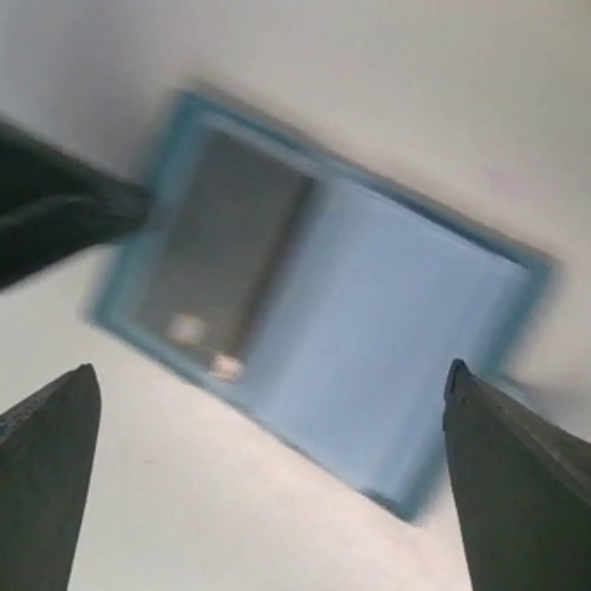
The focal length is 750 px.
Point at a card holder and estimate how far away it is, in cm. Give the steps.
Pixel: (404, 334)
Edges: (250, 417), (371, 175)
Size in pixels = √((371 − 250)² + (417 − 175)²) = 271 px
Real size ≈ 10.5 cm
Distance from the camera = focal length × real size / size in pixels = 750 × 10.5 / 271 = 29.1 cm
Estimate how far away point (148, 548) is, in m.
0.320
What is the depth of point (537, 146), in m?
0.248
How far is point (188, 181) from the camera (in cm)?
29.9
